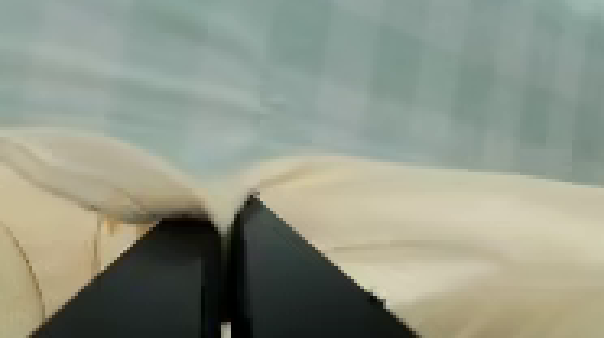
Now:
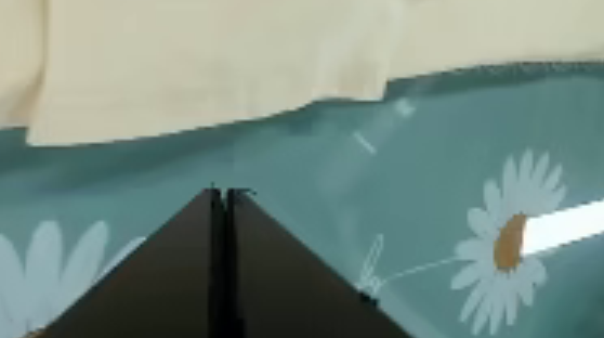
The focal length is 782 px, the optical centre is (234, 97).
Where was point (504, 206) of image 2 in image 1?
out of view
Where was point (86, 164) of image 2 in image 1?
out of view
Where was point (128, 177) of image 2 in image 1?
out of view
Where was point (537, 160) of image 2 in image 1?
out of view
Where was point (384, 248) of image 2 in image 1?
out of view
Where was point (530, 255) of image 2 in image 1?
out of view
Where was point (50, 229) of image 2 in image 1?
out of view
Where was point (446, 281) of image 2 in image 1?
out of view
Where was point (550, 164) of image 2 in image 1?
out of view
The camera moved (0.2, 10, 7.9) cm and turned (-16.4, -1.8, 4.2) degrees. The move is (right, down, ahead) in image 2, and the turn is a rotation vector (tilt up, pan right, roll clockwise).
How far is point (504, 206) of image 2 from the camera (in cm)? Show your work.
Same point in image 1: out of view, so can't triangulate
Depth ≈ 47.5 cm
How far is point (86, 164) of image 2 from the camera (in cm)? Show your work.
Same point in image 1: out of view, so can't triangulate
Depth ≈ 28.3 cm
